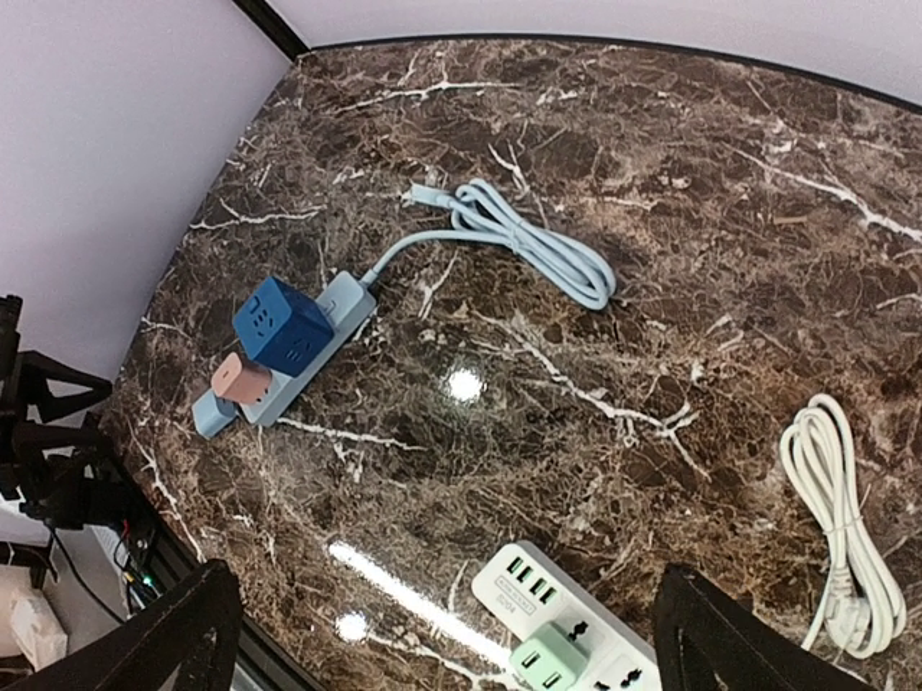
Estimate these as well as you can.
Can you estimate how wide the blue cube at (283, 330) actually is?
Answer:
8.0 centimeters
Farther one, the blue cube at (283, 330) or the plug at (549, 661)?
Answer:
the blue cube
